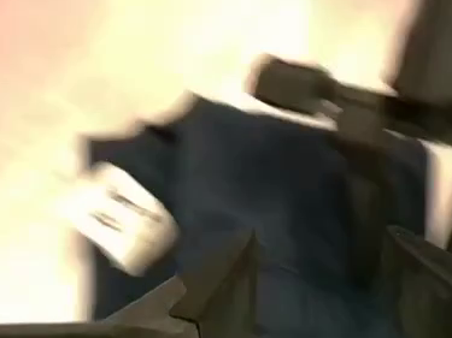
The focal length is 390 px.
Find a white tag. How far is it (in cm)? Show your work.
Pixel: (117, 214)
Edges: (81, 181), (162, 255)
Span in pixels = sqrt((162 - 81)^2 + (255 - 181)^2) = 110 px
Physical span: about 6.5 cm
Distance from the camera = focal length * physical span / span in pixels = 390 * 6.5 / 110 = 23.0 cm
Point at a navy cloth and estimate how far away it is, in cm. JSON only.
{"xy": [244, 170], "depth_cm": 25.5}
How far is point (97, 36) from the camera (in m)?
0.292
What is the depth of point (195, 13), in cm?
34.2
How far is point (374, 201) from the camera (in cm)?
18.9
